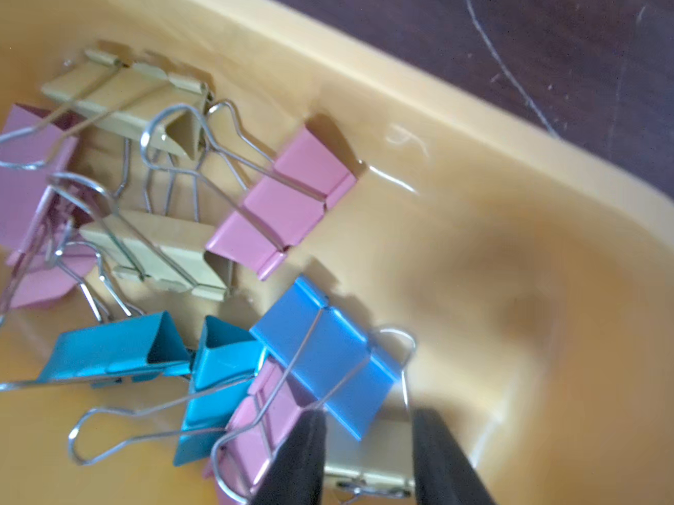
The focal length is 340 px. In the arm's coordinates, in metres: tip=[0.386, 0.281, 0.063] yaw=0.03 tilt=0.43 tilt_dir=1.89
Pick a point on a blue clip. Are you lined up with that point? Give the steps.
Blue clip: at (325, 357)
Going straight down, the gripper lands at: (367, 378)
Gap right in the image ≈ -0.016 m
Gap up in the image ≈ 0.006 m
Image right, in the arm's axes = (cos(yaw), sin(yaw)) = (cos(0.03), sin(0.03)) = (1.000, 0.030)
Image up, in the arm's axes = (-sin(yaw), cos(yaw)) = (-0.030, 1.000)
Move = gap right * image right + gap up * image up = -0.016 * (1.000, 0.030) + 0.006 * (-0.030, 1.000) = (-0.016, 0.006) m
New position = tip + move = (0.386, 0.281) + (-0.016, 0.006) = (0.370, 0.287) m
Length of the move = sqrt((-0.016)^2 + 0.006^2) = 0.017 m
Lined up (within 0.02 m)? 0.017 < 0.02, so yes
